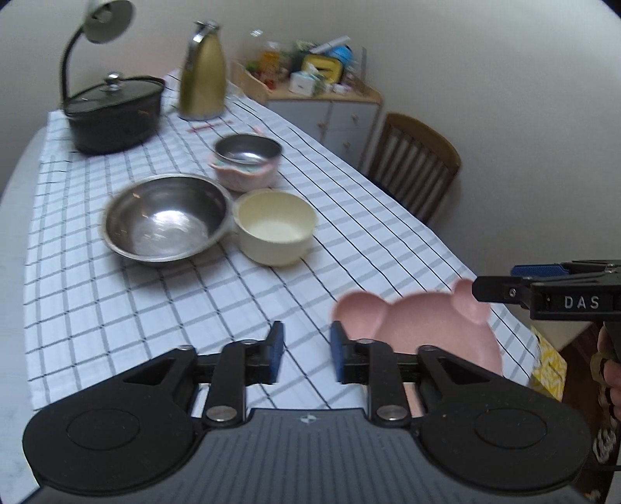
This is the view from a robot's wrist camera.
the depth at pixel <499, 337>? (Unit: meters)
0.374m
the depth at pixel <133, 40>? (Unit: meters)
0.644m
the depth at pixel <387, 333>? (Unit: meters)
0.309m
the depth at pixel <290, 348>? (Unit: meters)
0.309m
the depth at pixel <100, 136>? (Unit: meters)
0.455m
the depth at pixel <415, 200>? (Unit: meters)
1.122m
